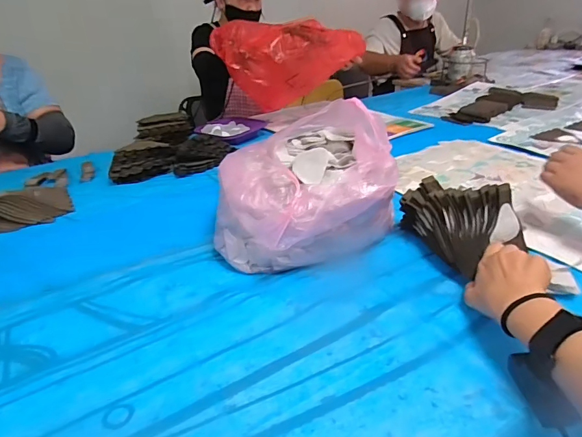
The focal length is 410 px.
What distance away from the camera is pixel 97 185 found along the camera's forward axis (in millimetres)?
1018

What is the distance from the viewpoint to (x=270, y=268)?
618mm

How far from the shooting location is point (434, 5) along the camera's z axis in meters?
1.947

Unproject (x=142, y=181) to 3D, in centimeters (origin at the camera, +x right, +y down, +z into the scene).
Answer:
(-37.6, -9.3, 102.6)

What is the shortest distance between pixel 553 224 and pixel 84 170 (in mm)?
1110

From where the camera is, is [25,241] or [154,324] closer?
[154,324]

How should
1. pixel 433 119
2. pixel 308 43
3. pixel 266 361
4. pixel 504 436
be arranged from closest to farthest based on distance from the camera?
pixel 504 436 < pixel 266 361 < pixel 308 43 < pixel 433 119

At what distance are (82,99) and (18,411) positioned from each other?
128.1cm

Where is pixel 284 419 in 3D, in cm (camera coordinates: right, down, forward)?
(-0.6, 19.9, 40.3)

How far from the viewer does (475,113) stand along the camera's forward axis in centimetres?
127.6

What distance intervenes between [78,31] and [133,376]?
55.07 inches

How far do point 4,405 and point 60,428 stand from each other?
0.081 metres

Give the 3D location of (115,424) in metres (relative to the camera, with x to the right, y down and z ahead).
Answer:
(-0.178, 0.209, 0.411)

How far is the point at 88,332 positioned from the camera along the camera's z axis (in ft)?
1.760

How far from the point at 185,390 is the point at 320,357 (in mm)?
155

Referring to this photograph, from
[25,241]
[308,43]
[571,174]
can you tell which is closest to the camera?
[571,174]

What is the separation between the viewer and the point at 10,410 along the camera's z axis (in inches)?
17.31

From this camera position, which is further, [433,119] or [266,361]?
[433,119]

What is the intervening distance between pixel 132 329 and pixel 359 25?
2023 mm

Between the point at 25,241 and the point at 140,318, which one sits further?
the point at 25,241

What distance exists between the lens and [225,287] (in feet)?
1.970

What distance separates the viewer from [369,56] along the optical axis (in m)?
1.913

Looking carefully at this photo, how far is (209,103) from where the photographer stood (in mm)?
1745
